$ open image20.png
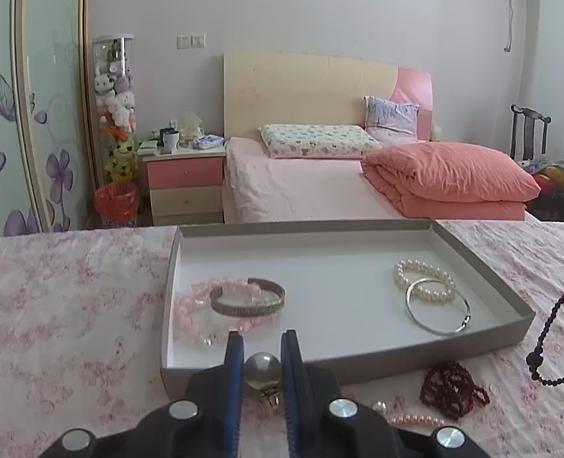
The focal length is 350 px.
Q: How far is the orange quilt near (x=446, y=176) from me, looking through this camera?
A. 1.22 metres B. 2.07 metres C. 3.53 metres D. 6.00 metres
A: A
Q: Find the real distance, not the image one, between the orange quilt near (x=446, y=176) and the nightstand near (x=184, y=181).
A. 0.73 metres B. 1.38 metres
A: B
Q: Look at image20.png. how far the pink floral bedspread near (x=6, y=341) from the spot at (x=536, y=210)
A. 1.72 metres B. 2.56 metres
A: B
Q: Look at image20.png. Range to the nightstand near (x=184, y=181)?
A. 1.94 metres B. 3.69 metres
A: A
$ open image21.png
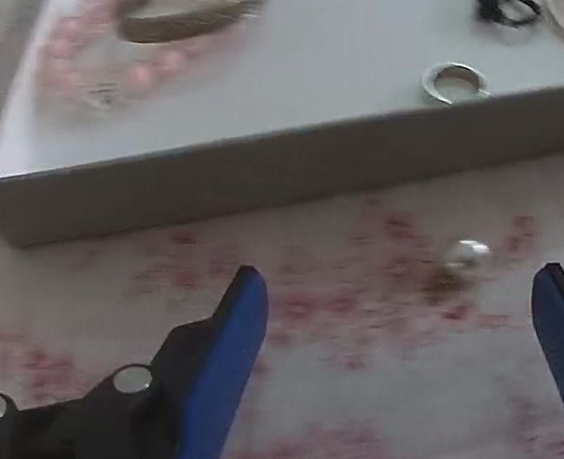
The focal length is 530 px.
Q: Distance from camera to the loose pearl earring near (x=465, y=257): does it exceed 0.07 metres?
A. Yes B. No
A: A
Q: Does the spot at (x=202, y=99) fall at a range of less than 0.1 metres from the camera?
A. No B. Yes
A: A
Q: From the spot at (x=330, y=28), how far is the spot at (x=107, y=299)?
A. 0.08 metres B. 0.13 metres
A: B
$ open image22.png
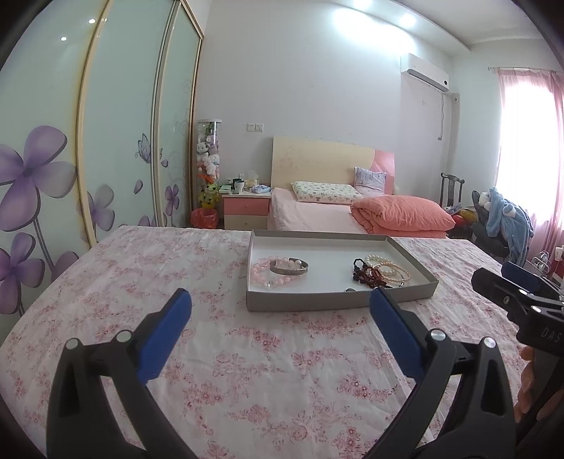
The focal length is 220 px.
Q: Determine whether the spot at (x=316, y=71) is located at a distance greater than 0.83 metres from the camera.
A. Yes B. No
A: A
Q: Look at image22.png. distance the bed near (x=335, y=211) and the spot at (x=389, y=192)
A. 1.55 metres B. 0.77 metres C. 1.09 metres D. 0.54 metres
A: C
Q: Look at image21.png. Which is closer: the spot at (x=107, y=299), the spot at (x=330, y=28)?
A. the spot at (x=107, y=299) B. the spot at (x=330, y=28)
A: A
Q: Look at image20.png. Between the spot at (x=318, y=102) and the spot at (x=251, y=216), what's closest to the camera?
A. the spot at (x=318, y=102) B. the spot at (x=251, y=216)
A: B
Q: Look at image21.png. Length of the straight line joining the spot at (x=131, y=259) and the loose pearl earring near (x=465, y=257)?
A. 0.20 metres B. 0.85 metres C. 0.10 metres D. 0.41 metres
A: C
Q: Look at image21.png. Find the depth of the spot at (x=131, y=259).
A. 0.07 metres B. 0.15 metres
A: B
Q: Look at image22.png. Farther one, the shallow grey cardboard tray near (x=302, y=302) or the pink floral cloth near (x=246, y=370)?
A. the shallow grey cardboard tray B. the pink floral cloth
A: A
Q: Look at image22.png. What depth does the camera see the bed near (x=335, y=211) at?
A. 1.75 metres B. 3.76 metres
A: A
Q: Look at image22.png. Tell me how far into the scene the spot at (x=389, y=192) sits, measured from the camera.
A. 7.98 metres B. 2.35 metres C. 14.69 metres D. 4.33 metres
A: B
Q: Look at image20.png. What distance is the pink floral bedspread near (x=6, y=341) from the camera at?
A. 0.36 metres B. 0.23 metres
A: B
